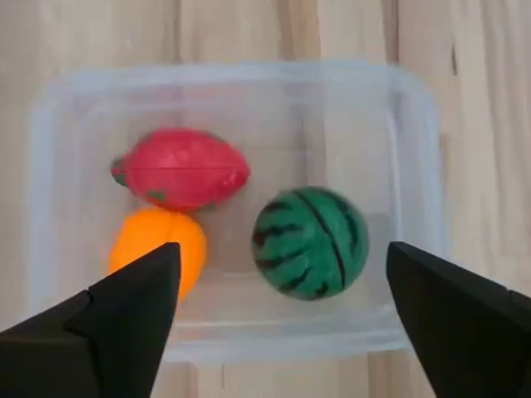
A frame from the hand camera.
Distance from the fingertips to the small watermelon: 7.1 centimeters.
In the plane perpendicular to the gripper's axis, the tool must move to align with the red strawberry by 4.9 centimeters left and 0.2 centimeters up.
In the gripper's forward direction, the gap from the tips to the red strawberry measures 8.8 centimeters.
